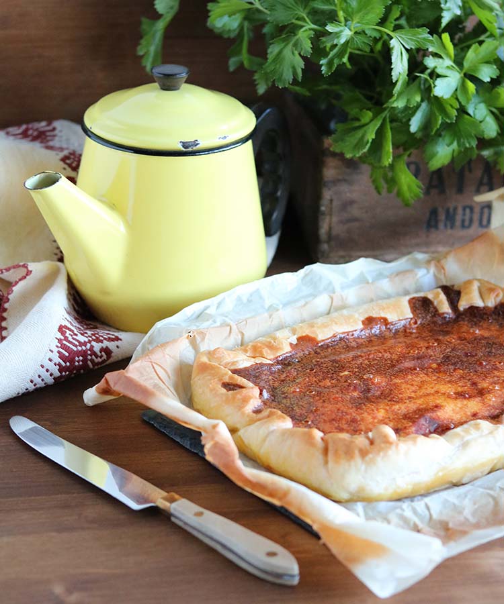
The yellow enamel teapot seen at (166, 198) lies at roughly 82.6 cm from the camera.
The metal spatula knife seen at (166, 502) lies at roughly 69.6 cm from the camera.
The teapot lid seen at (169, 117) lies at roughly 81.3 cm from the camera.
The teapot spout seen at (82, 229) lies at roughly 80.9 cm from the camera.
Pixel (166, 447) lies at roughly 76.2 cm from the camera.
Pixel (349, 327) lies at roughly 84.4 cm from the camera.
